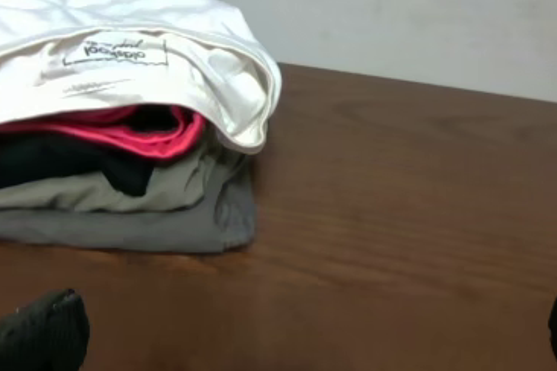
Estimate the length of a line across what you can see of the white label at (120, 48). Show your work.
Physical size: about 5.0 cm
Edge pixels: (73, 49), (164, 48)
Apparent size = sqrt((164 - 73)^2 + (49 - 48)^2) = 91 px
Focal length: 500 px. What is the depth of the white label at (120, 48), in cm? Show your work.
Distance from the camera = focal length * physical size / apparent size = 500 * 5.0 / 91 = 27.5 cm
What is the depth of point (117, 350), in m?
0.261
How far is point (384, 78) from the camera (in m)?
0.629
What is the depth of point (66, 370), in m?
0.087
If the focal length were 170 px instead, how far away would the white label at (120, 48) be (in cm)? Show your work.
Distance from the camera = focal length * physical size / apparent size = 170 * 5.0 / 91 = 9.3 cm
